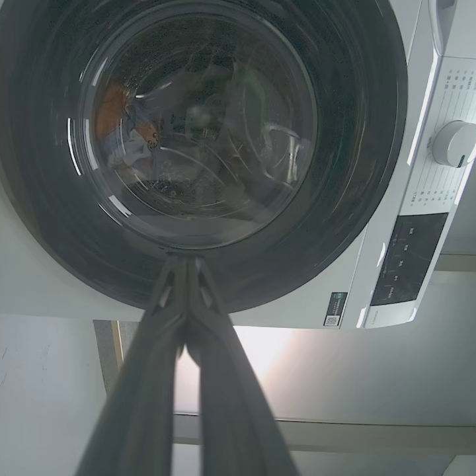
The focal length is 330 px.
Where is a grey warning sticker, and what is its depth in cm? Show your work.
Pixel: (337, 296)
Opposite edges: (331, 325), (339, 292)
Size in pixels = √((339 − 331)² + (325 − 292)²) = 34 px
Physical size ≈ 5.4 cm
Depth = focal length × physical size / size in pixels = 330 × 5.4 / 34 = 52.4 cm
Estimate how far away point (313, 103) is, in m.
0.398
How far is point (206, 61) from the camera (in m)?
0.409
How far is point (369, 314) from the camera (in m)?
0.508
